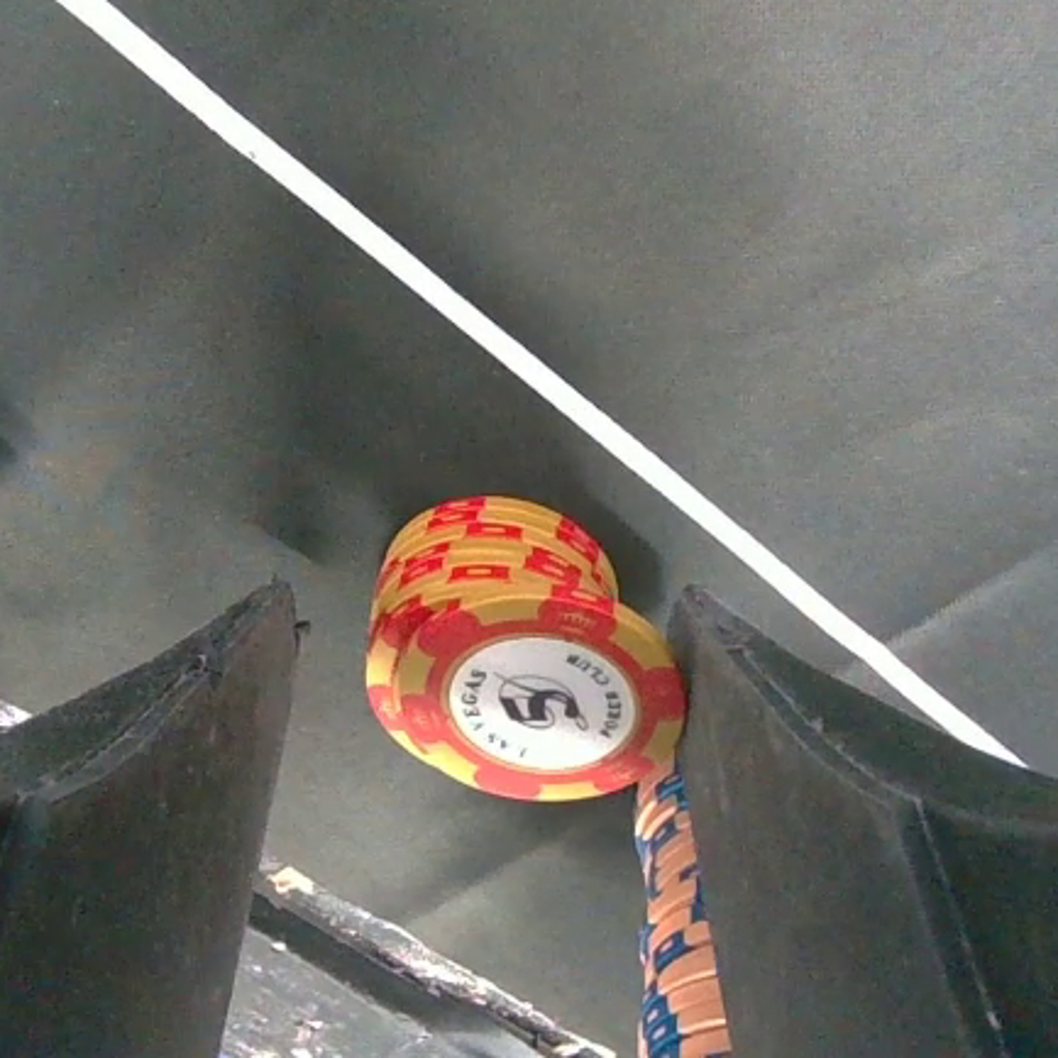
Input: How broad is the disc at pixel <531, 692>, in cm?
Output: I'd put it at 4.0 cm.
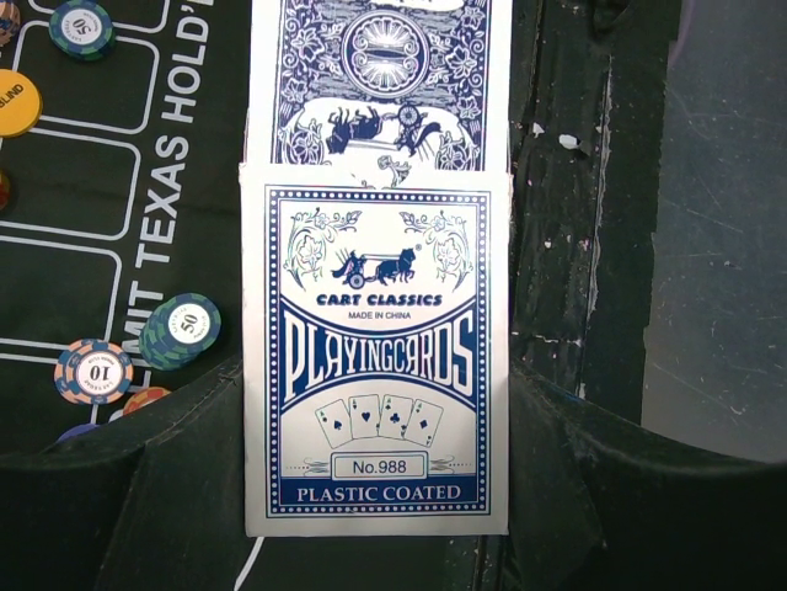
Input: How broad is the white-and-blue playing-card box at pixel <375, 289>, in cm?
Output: I'd put it at 6.2 cm.
